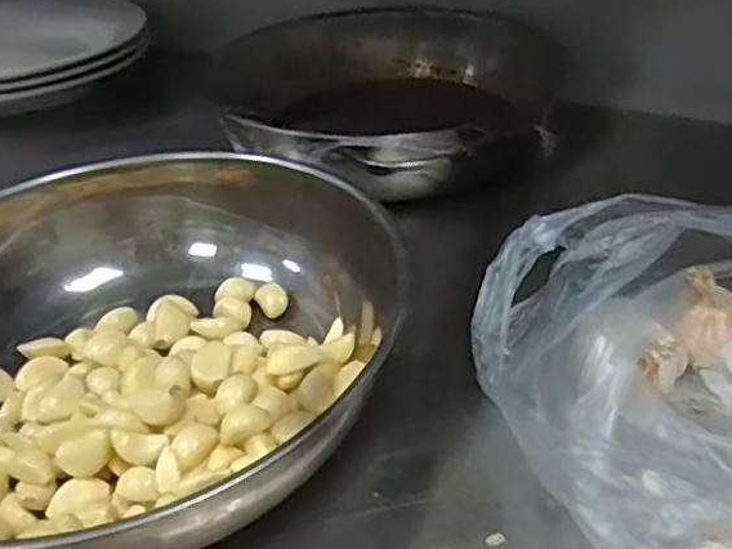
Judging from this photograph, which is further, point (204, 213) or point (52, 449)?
point (204, 213)

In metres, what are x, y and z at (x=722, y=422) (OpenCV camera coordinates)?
(0.199, 0.082, 0.420)

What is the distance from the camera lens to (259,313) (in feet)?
1.765

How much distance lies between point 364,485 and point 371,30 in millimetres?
510

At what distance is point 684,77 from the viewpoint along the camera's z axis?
43.11 inches

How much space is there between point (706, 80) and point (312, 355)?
884 mm

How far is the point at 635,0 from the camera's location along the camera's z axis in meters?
1.066

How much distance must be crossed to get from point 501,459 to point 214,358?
0.565 feet

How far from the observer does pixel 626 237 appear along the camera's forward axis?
1.518 feet

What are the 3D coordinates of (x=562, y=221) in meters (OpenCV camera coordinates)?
(0.120, -0.033, 0.465)

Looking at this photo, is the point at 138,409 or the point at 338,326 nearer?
the point at 138,409

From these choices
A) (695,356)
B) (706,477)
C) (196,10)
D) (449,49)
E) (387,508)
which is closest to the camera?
(706,477)

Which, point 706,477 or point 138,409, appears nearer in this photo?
point 706,477

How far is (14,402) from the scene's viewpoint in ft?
1.559

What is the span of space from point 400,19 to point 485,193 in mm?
236

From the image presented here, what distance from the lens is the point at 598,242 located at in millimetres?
468

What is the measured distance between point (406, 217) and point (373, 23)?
9.27 inches

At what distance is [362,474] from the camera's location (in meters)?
0.417

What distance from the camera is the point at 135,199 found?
538mm

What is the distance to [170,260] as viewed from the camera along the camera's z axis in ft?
1.920

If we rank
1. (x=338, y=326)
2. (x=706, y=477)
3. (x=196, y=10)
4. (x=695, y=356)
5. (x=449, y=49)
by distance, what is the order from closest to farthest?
(x=706, y=477) → (x=695, y=356) → (x=338, y=326) → (x=449, y=49) → (x=196, y=10)

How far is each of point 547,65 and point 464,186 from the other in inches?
6.19

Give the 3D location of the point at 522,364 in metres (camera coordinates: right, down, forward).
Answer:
(0.091, 0.052, 0.444)
